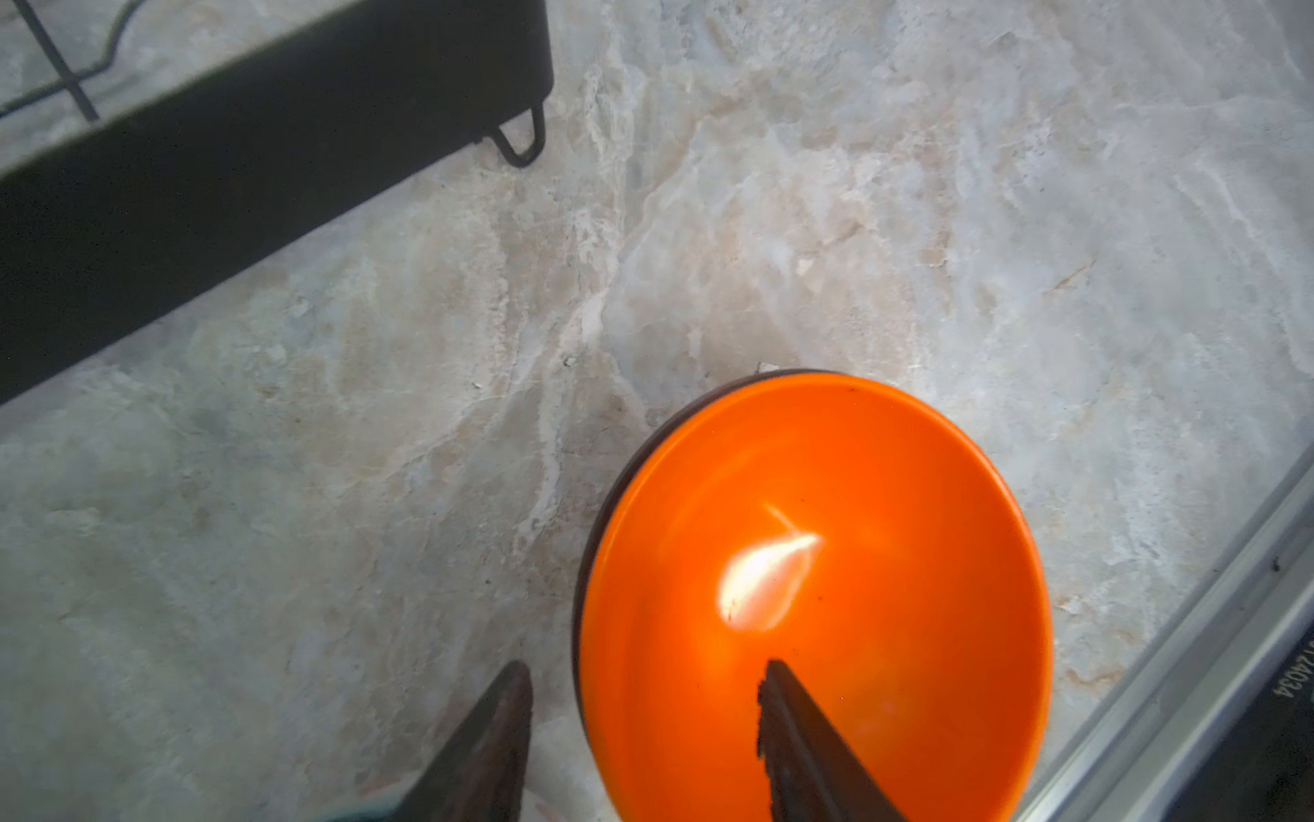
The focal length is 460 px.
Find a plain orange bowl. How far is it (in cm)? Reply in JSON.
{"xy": [809, 529], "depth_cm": 12.9}
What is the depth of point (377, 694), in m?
0.151
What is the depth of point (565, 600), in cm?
16.1
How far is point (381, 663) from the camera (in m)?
0.152
